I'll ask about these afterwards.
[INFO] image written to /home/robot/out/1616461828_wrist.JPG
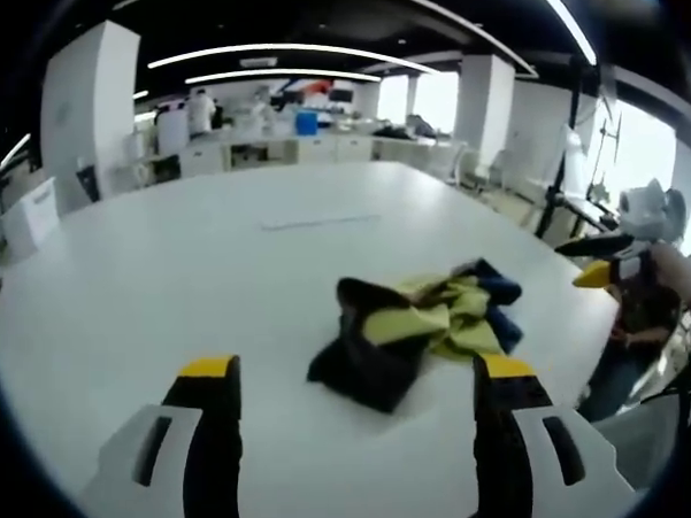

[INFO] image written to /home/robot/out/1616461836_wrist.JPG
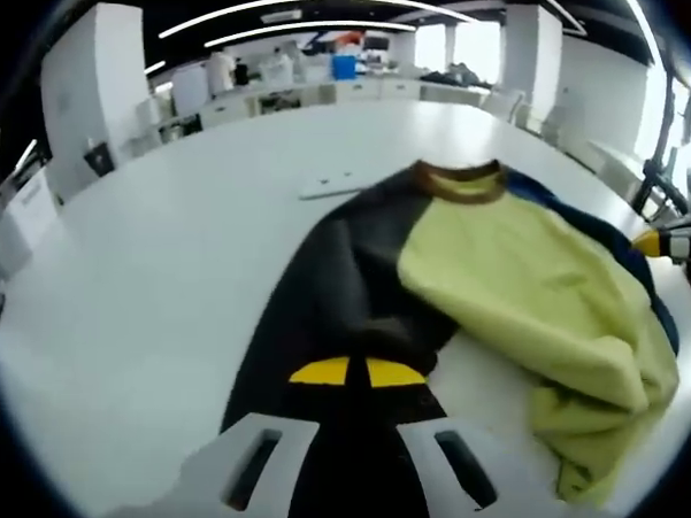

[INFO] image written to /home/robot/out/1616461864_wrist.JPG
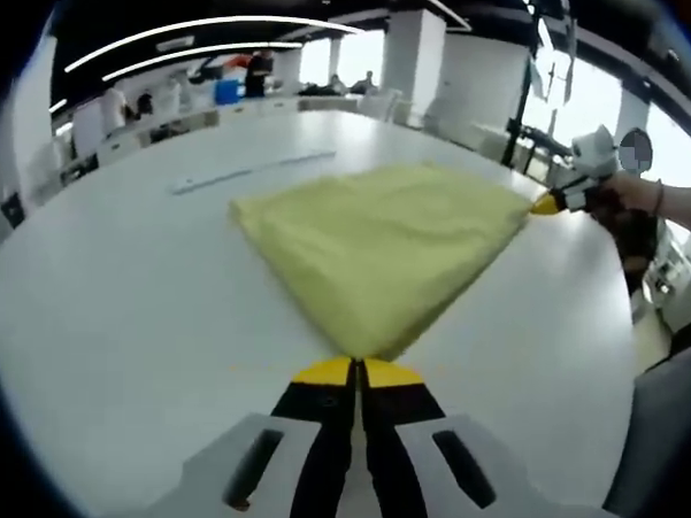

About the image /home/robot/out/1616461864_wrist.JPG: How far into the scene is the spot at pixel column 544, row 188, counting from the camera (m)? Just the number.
0.46

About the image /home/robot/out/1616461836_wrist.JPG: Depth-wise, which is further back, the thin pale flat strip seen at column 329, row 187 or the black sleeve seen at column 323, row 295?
thin pale flat strip

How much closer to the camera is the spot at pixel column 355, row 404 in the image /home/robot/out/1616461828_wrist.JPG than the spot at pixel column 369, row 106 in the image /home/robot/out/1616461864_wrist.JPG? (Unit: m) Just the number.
1.92

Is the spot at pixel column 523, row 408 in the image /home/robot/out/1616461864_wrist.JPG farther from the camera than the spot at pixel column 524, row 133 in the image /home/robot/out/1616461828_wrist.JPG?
No

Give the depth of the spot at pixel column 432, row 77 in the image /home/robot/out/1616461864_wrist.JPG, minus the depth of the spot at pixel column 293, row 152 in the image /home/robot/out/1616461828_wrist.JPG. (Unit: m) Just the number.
0.88

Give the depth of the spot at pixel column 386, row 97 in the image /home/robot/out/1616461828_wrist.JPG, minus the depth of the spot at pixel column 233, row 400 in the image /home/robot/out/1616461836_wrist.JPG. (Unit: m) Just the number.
5.30

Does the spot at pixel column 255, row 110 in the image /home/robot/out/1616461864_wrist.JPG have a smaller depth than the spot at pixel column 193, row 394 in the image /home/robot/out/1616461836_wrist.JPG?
No

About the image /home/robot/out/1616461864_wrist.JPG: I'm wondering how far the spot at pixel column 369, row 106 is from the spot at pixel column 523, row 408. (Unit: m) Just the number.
2.62

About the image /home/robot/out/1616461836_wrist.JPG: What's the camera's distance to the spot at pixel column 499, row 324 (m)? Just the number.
0.12

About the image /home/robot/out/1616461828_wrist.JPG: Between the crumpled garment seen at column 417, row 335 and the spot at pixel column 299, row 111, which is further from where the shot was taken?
spot at pixel column 299, row 111

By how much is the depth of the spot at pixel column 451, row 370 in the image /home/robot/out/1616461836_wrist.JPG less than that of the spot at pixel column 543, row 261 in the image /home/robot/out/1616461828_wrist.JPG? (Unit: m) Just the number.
0.34

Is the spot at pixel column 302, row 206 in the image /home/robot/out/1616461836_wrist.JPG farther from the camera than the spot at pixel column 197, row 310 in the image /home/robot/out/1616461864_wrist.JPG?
Yes

